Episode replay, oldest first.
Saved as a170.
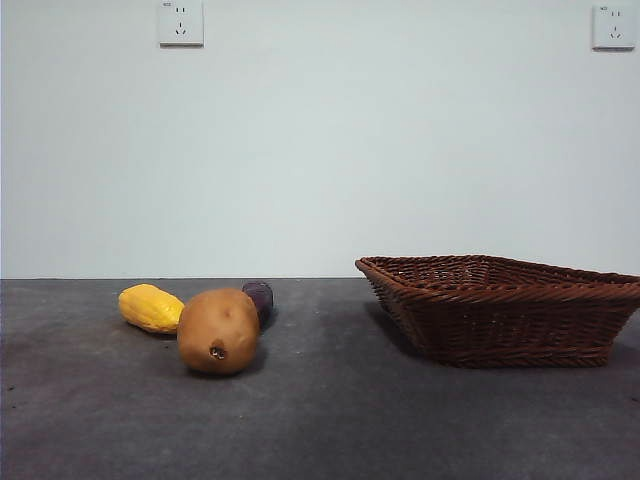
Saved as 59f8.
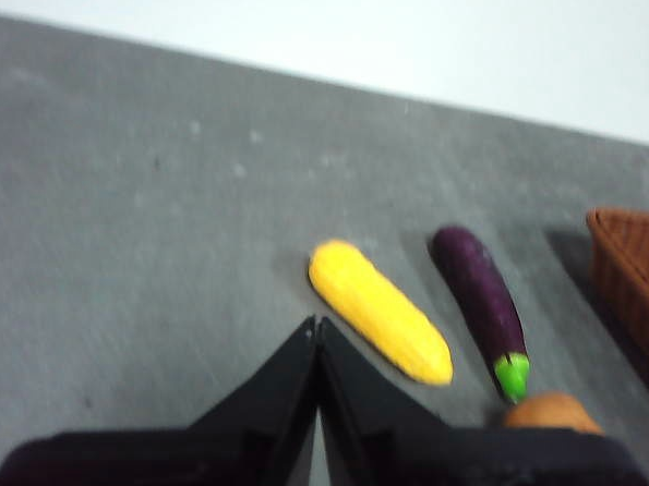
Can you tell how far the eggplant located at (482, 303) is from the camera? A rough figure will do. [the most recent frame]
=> Around 16 inches.
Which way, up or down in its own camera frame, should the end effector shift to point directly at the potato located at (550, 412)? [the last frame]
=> Go down.
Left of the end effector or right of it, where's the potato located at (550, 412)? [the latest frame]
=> Pretty sure it's right.
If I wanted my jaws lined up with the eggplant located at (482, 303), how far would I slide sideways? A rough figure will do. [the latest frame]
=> It's 5 inches to the right.
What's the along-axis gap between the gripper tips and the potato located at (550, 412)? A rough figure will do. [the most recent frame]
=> Roughly 5 inches ahead of the tips.
